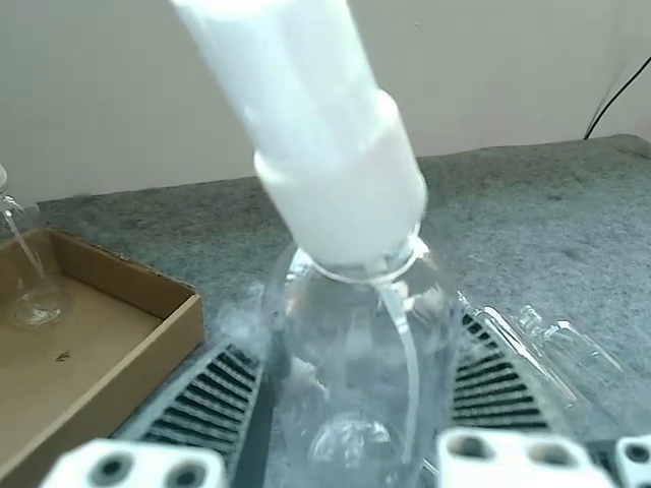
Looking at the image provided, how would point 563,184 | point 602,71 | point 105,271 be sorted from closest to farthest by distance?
point 105,271
point 563,184
point 602,71

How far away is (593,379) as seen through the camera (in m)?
0.31

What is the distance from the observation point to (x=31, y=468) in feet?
0.70

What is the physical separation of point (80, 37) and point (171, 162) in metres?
0.13

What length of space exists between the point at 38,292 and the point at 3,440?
11.9 cm

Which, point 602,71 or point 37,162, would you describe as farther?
point 602,71

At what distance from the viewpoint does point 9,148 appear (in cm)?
41.0

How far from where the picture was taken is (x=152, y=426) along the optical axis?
85 millimetres

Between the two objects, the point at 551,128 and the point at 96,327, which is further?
the point at 551,128

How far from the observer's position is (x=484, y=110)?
58.3 centimetres

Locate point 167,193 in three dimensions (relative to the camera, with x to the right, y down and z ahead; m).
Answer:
(-0.165, -0.051, 0.482)

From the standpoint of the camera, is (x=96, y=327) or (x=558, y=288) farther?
(x=558, y=288)

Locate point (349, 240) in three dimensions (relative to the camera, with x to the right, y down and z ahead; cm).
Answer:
(0.4, 0.0, 8.3)

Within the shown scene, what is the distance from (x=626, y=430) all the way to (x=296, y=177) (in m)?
0.30

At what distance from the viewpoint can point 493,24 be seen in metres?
0.52

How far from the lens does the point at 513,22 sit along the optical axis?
523 mm

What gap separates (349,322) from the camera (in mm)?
96

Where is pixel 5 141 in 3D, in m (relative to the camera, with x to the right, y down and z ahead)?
(-0.281, -0.089, 0.405)

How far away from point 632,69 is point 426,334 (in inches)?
28.43

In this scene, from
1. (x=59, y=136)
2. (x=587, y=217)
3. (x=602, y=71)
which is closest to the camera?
(x=59, y=136)

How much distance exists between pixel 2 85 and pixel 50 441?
309 mm

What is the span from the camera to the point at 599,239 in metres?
0.45

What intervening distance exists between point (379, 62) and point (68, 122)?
312 mm
